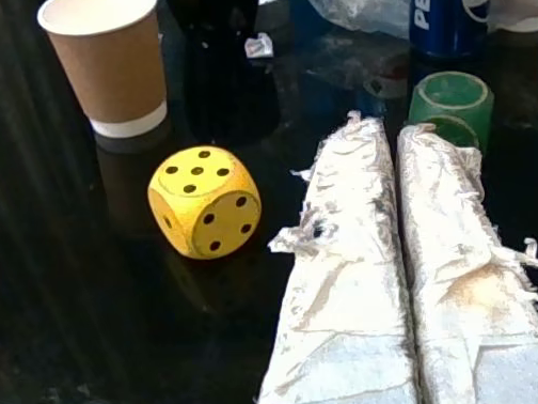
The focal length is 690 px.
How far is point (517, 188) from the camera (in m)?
0.448
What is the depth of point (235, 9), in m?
0.574
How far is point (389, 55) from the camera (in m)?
0.580
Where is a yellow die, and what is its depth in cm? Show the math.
Location: (203, 191)
Edges: (180, 151), (230, 252)
Span in the image = √((230 − 180)² + (252 − 151)²) = 113 px
Actual span ≈ 6.7 cm
Depth = focal length × actual span ÷ span in the image = 690 × 6.7 ÷ 113 = 40.9 cm
